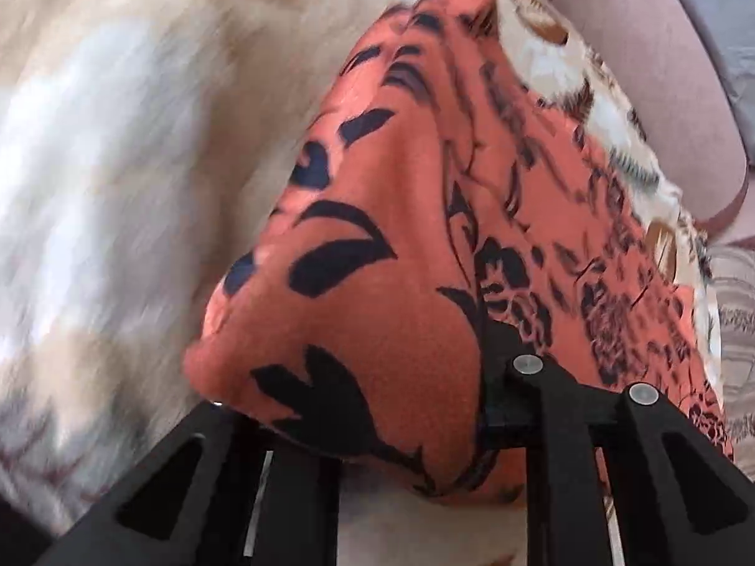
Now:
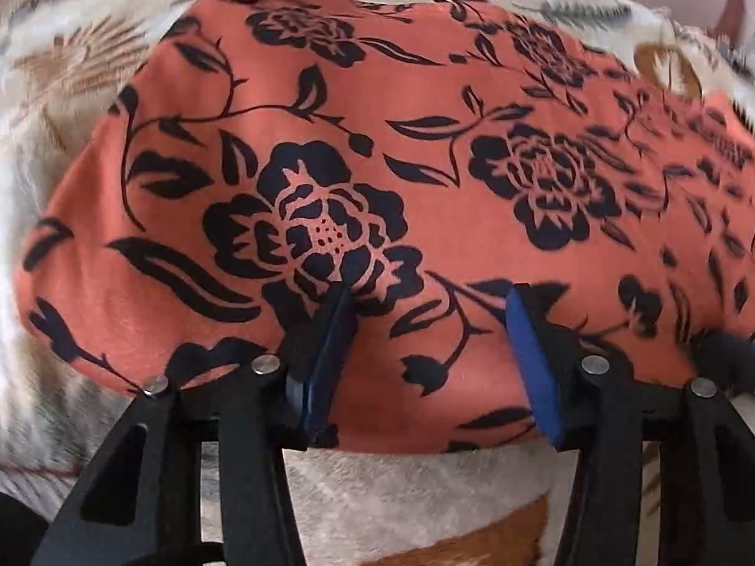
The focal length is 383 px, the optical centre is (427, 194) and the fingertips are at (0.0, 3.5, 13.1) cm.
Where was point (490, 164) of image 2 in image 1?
[587, 309]
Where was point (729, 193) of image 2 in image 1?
[672, 376]
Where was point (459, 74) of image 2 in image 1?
[581, 216]
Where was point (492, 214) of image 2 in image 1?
[584, 349]
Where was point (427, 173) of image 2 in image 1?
[563, 302]
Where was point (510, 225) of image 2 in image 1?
[590, 361]
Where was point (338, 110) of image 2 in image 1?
[526, 218]
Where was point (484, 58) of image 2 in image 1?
[590, 203]
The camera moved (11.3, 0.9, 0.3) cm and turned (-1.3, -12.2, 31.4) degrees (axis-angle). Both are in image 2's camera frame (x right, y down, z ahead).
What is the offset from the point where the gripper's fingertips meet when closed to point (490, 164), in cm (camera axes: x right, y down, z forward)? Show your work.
Same point in image 1: (587, 309)
Lens distortion: too large to triangulate
Depth by eye: about 15.8 cm
Right of the camera = (x - centre x) * depth / focal length = (490 - 427) * 15.8 / 383 = 2.6 cm
Down from the camera = (y - centre y) * depth / focal length = (164 - 194) * 15.8 / 383 = -1.2 cm
From the fingertips = (right, down, depth) - fingertips = (2.6, -1.2, 15.8) - (0.0, 3.5, 13.1) = (2.6, -4.7, 2.7) cm
Is that point where the fingertips would close? no
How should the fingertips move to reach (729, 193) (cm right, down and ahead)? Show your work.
Same point in image 1: (672, 376)
Lens distortion: too large to triangulate
Depth by eye: about 20.2 cm
Right of the camera: about 20.8 cm
Down from the camera: about 0.0 cm
From the fingertips = (right, down, depth) - fingertips = (20.8, 0.0, 20.2) - (0.0, 3.5, 13.1) = (20.8, -3.5, 7.1) cm
Is that point where the fingertips would close? no
